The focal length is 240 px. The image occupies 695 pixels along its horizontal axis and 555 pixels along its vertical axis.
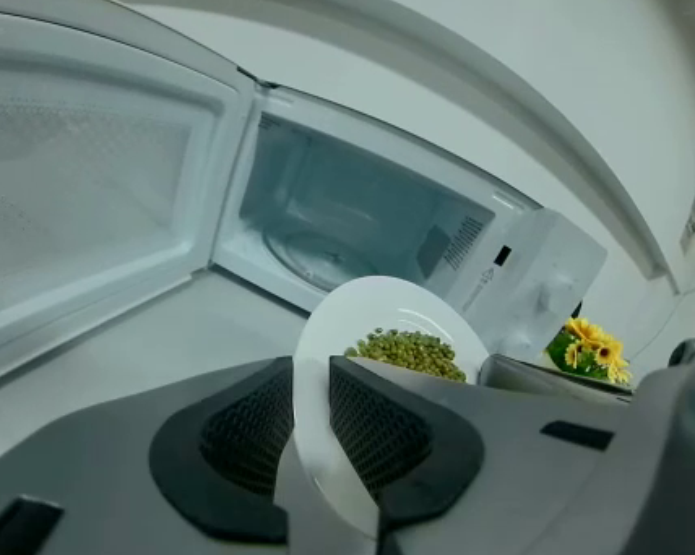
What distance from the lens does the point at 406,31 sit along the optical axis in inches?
23.49

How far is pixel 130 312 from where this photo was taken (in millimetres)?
197

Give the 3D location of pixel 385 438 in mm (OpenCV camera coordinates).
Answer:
(14, 55, 79)

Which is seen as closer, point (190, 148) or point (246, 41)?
point (190, 148)

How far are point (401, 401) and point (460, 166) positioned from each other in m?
0.232

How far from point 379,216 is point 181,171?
0.408 metres

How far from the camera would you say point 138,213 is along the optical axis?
15.9cm

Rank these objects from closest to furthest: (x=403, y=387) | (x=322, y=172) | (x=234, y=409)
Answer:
(x=234, y=409) < (x=403, y=387) < (x=322, y=172)

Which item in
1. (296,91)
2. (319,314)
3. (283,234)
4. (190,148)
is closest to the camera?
(319,314)

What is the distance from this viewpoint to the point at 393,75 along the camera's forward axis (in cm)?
69.5

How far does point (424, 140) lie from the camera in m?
0.217

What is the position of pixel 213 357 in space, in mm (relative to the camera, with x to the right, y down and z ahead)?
(-129, 83, 218)

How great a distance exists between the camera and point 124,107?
0.315 ft

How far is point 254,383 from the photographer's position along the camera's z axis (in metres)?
0.083

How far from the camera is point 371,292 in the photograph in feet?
0.492

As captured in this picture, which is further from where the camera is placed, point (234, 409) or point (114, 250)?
point (114, 250)

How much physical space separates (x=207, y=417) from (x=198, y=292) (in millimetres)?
260

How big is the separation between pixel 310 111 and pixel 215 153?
0.109 meters

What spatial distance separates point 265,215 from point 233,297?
0.186 metres

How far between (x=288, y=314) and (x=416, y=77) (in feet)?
3.007

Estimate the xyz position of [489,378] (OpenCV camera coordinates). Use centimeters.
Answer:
(10.2, 7.4, 16.4)

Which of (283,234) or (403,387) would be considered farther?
(283,234)

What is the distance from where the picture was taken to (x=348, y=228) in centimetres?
53.6
